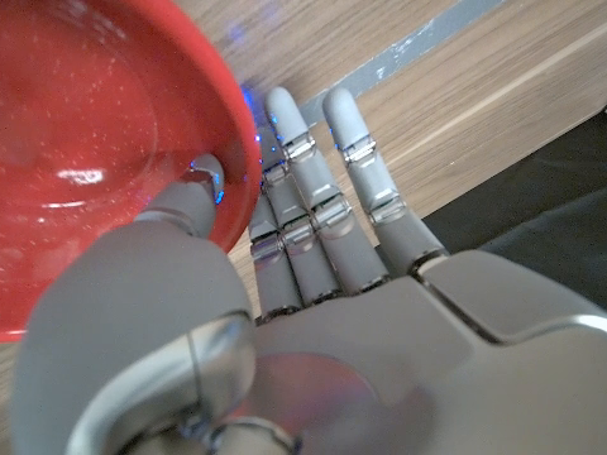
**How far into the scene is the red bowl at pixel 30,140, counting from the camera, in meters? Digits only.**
0.121

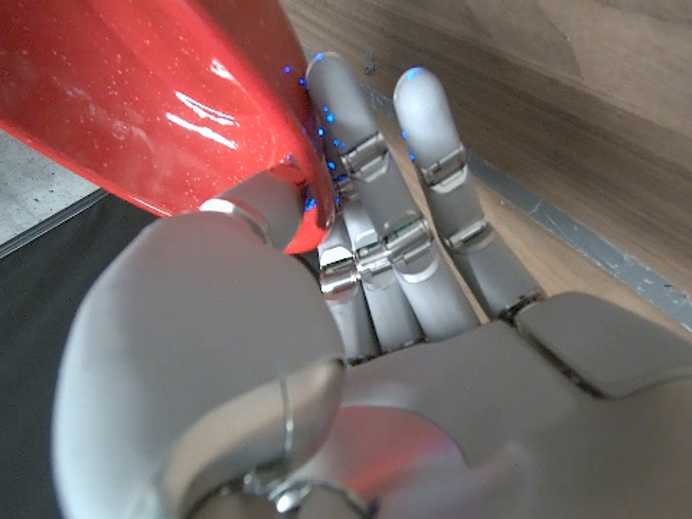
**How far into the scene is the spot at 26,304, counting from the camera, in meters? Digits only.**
0.606

